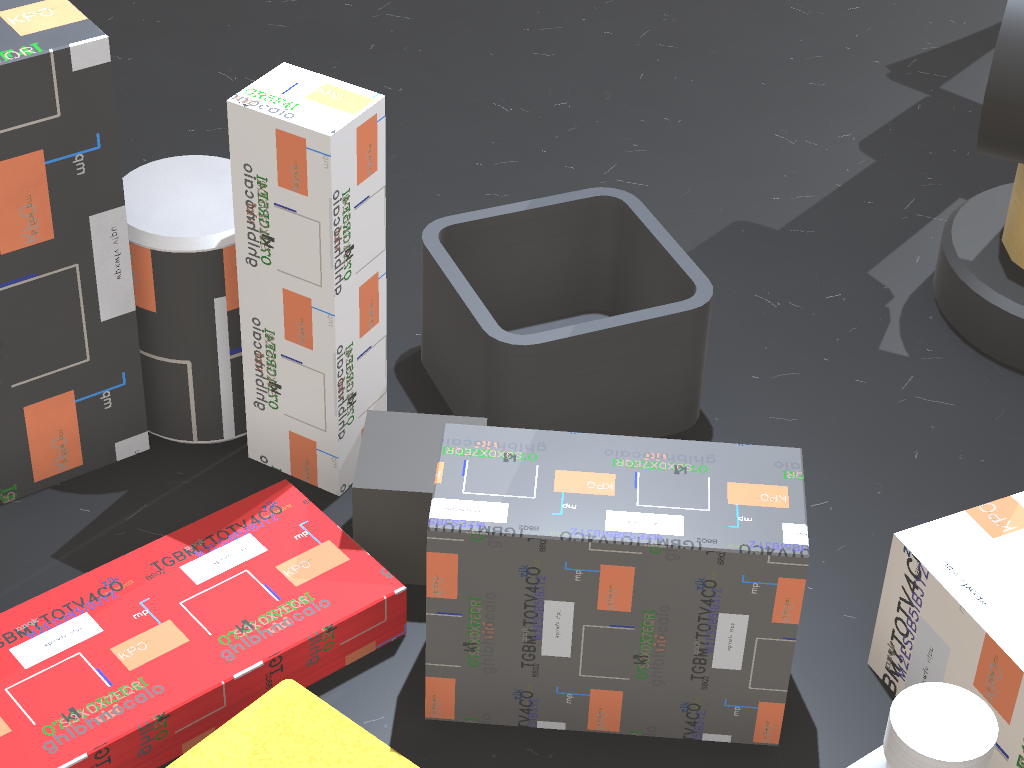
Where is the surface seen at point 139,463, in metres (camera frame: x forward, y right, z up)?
(0.872, -0.164, -0.035)

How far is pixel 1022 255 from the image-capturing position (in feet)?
3.126

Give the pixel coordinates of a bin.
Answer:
(559, 287)

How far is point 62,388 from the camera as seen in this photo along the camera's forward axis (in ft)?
2.730

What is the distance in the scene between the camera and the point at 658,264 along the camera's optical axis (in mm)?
908

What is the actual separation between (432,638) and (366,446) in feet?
0.353

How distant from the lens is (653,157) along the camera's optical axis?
1.095 m

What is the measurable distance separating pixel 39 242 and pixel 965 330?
1.457 ft

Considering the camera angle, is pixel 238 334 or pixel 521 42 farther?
pixel 521 42

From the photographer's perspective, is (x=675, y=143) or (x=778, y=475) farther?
(x=675, y=143)

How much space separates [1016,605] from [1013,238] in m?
0.292

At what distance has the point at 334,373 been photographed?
818mm

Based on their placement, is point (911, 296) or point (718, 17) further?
point (718, 17)

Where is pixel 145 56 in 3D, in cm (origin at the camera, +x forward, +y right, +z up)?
(116.8, -21.6, 19.3)

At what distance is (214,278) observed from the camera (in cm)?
82.8

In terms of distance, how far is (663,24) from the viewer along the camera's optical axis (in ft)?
4.013

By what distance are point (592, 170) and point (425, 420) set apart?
302mm

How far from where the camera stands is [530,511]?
70.6cm
